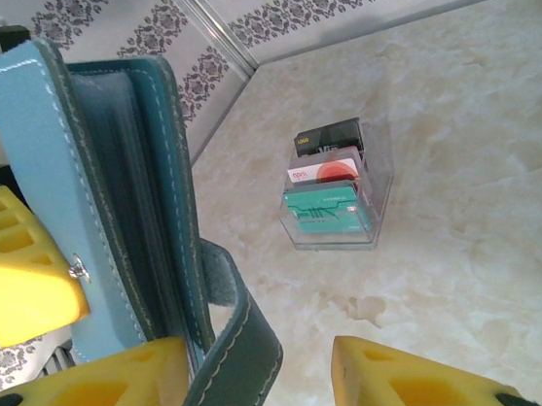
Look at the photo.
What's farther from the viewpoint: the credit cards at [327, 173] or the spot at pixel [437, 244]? The credit cards at [327, 173]
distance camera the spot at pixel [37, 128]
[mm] 78 mm
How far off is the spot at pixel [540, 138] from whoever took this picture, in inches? 13.5 in
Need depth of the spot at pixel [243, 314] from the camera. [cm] 9.1 cm
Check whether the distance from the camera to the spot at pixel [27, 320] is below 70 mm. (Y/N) N
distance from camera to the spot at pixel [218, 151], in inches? 29.7 in
